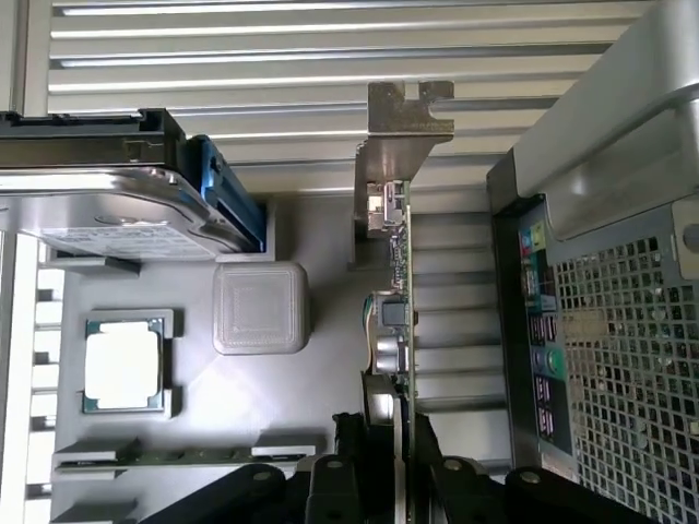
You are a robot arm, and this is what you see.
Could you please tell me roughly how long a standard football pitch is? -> A standard football pitch is roughly 105 metres long.
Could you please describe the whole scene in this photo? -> A black gripper at the bottom of the view holds a circuit board with a metal bracket above a grey surface with computer parts set out on it. A drive with a blue part sits on the left, and a metal computer chassis with ports and a mesh panel is on the right. Ridged metal runs along the top.
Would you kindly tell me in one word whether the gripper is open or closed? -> Closed
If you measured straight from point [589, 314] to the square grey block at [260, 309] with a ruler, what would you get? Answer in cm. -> 15.1
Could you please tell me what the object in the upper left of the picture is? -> It is a hard drive with a blue piece at its right end.
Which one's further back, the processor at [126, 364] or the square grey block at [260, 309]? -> processor
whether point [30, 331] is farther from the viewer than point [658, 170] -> Yes
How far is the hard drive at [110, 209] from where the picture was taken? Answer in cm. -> 15.2
